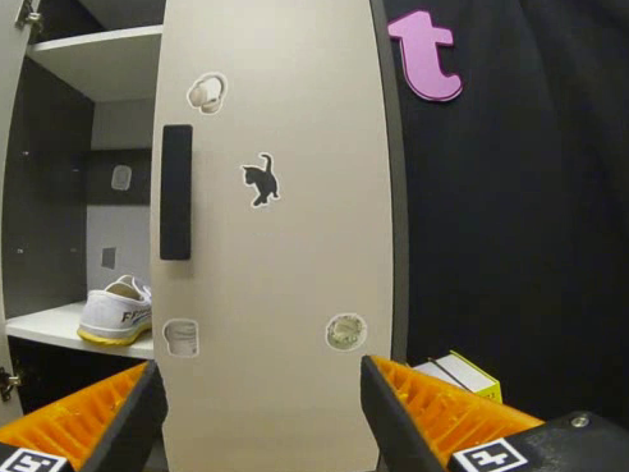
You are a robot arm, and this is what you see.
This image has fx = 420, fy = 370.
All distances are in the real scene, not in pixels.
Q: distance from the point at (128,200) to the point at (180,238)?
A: about 41.1 cm
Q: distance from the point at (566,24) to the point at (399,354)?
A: about 103.5 cm
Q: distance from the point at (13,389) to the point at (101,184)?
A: about 47.7 cm
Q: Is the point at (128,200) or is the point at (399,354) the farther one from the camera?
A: the point at (128,200)
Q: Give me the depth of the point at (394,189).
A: about 43.7 cm
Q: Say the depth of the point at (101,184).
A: about 71.6 cm
